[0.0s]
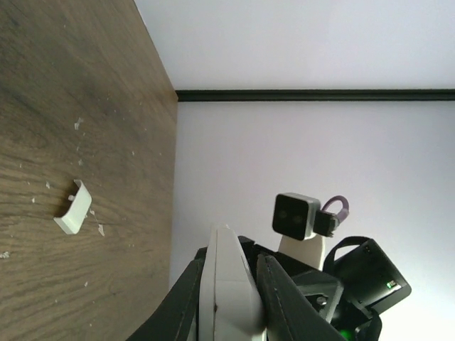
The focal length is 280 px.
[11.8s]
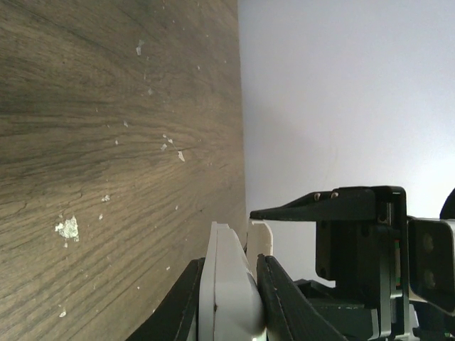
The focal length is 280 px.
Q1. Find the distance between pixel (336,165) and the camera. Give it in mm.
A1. 775 mm

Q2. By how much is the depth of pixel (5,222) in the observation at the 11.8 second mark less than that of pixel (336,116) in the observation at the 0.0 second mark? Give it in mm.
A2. 744 mm

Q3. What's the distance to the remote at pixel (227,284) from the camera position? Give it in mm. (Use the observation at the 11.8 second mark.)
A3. 69 mm

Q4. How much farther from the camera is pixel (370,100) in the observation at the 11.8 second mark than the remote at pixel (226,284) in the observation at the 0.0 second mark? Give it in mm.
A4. 662 mm

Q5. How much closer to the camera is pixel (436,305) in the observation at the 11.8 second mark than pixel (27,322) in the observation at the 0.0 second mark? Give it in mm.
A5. 110 mm

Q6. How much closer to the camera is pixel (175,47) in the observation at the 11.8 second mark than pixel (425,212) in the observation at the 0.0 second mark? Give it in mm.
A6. 456 mm

